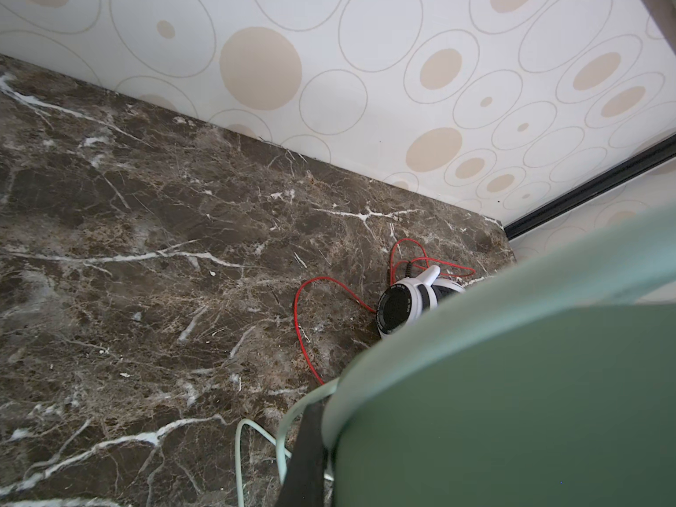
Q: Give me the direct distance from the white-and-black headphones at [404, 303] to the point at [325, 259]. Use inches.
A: about 5.0in
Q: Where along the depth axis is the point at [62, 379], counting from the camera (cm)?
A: about 24.0cm
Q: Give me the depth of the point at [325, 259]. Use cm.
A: about 43.8cm
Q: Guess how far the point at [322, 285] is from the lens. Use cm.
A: about 41.7cm
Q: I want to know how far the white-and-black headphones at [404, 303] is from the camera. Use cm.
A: about 38.6cm
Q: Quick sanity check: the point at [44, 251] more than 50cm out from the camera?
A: no
